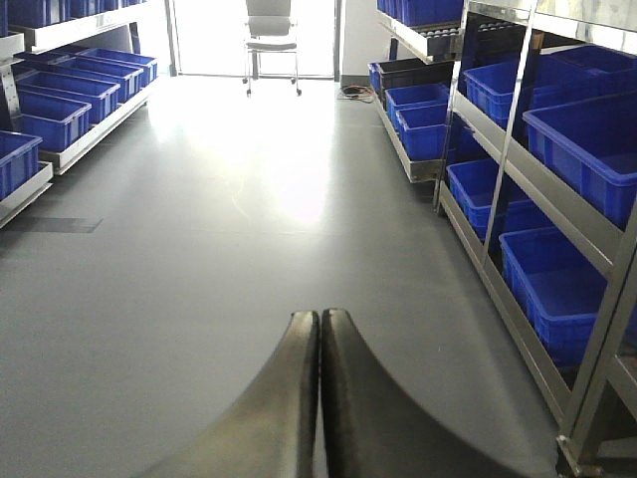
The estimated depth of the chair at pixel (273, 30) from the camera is 478 centimeters.
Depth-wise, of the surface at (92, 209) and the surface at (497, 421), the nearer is the surface at (497, 421).
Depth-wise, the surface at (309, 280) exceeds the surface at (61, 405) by 54 centimeters.
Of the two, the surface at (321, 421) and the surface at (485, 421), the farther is the surface at (485, 421).
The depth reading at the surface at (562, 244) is 151 centimeters.
